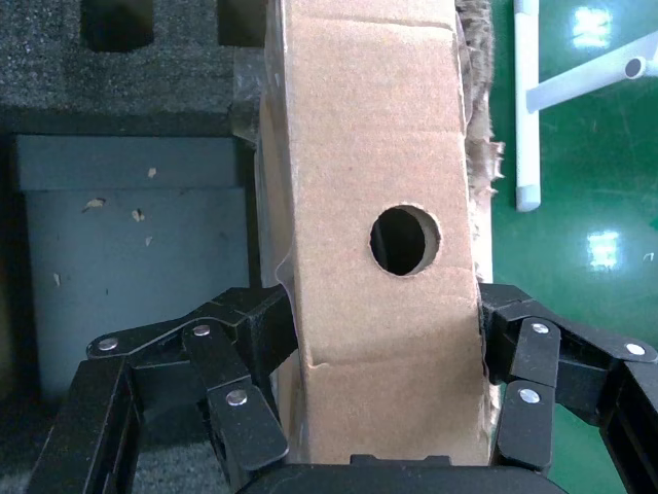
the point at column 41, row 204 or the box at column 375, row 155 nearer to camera the box at column 375, row 155
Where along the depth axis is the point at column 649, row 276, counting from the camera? about 127.5 cm
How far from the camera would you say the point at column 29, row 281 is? about 36.6 cm
